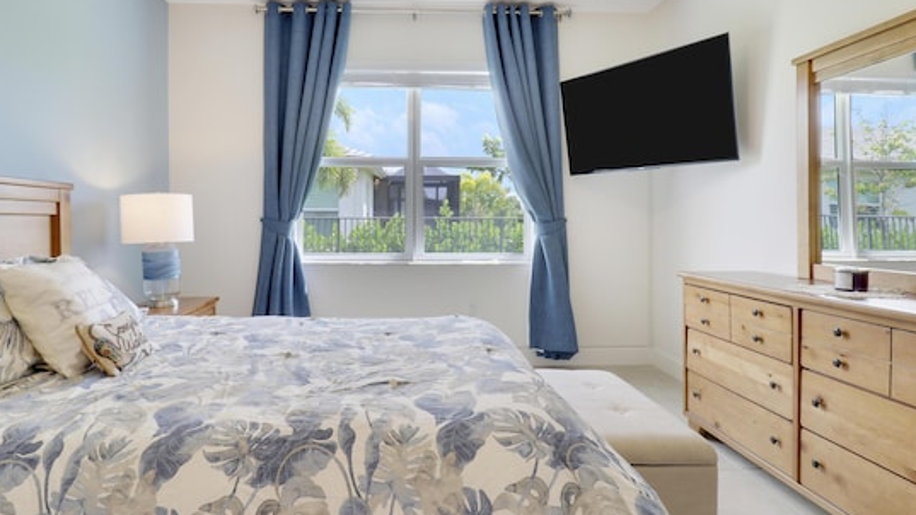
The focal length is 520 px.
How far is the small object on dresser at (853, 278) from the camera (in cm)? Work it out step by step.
Opposite edges: (834, 280), (869, 280)
Actual size ≈ 13.3 cm
Size in the image = 869 - 834 = 35 px
Distance = focal length * actual size / size in the image = 520 * 13.3 / 35 = 197.6 cm
